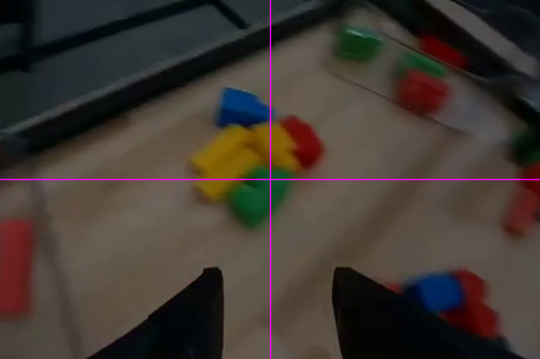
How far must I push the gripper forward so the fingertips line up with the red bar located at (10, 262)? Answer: about 175 mm
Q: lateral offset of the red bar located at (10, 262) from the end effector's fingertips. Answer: left 194 mm
